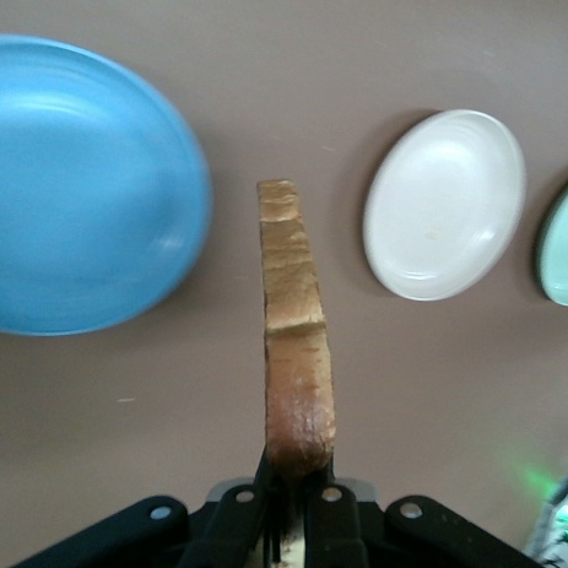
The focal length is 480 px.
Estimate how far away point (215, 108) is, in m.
0.363
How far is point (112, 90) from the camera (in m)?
0.311
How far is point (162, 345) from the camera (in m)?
0.419
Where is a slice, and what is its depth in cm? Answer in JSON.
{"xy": [295, 335], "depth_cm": 12.4}
